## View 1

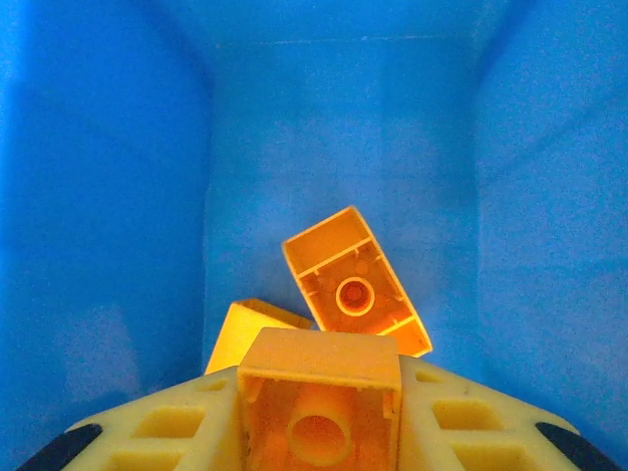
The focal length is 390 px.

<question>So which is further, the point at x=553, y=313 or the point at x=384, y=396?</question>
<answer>The point at x=553, y=313.</answer>
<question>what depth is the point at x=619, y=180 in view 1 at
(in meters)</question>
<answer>0.090 m.</answer>
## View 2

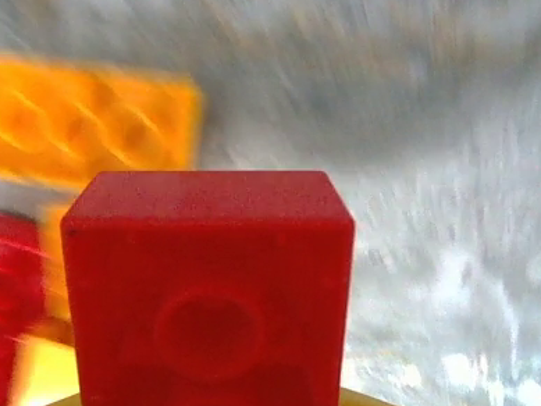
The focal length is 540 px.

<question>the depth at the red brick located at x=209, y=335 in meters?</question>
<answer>0.058 m.</answer>
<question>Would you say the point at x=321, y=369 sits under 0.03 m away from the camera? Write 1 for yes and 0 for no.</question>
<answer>0</answer>
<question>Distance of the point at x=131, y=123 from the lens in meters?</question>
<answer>0.137 m.</answer>
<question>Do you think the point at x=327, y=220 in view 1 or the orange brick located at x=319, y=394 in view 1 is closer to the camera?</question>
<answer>The orange brick located at x=319, y=394 in view 1.</answer>
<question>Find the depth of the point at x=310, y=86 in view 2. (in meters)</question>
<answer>0.154 m.</answer>
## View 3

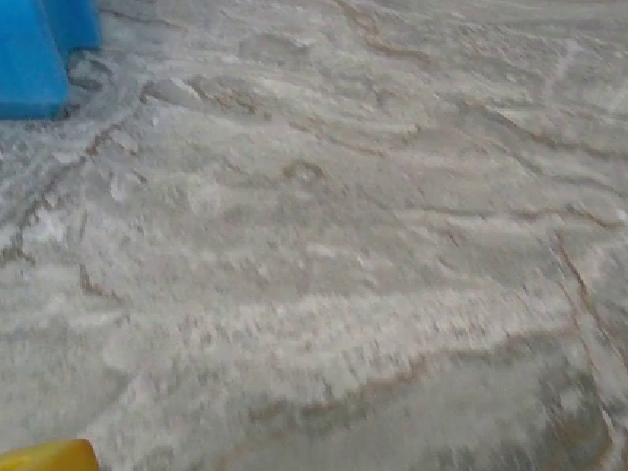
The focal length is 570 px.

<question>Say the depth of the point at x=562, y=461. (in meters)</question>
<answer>0.151 m.</answer>
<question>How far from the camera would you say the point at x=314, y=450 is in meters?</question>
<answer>0.151 m.</answer>
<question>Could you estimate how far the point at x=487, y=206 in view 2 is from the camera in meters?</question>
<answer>0.158 m.</answer>
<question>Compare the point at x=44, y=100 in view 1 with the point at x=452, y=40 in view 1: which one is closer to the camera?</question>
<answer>The point at x=44, y=100 in view 1.</answer>
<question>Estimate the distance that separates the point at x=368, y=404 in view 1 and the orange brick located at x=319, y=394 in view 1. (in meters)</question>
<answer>0.011 m.</answer>
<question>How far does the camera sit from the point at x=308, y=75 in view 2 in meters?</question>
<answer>0.153 m.</answer>
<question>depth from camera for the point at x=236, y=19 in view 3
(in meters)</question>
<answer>0.272 m.</answer>
